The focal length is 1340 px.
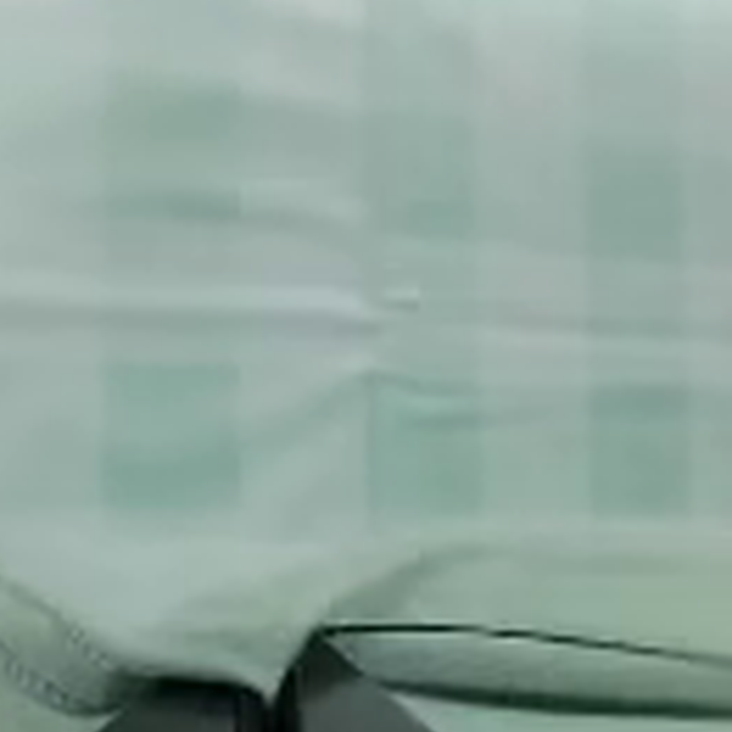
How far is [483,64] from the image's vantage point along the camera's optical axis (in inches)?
16.62

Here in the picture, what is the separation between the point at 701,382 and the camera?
44.3 centimetres

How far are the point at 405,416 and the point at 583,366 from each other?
0.065 metres

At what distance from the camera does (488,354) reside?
40.9 cm

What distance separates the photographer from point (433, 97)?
412 mm

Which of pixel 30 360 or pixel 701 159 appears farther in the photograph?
pixel 701 159

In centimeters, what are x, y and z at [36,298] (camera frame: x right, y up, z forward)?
(-8.6, 1.8, 35.0)

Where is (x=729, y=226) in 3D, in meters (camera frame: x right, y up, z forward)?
(0.120, 0.046, 0.458)

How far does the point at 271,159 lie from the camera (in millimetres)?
386

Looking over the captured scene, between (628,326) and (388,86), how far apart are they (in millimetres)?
108

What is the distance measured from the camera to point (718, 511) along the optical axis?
1.441 ft

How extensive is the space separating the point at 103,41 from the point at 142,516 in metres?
0.130

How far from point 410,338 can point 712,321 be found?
0.112m

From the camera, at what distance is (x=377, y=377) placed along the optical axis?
0.391 metres

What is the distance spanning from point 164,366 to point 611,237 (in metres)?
0.157

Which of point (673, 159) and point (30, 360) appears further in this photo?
point (673, 159)

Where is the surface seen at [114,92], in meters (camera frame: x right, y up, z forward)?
(-0.068, 0.074, 0.368)

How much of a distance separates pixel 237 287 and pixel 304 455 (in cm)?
5.1

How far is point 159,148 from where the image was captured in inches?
14.61

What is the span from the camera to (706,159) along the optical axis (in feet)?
1.496
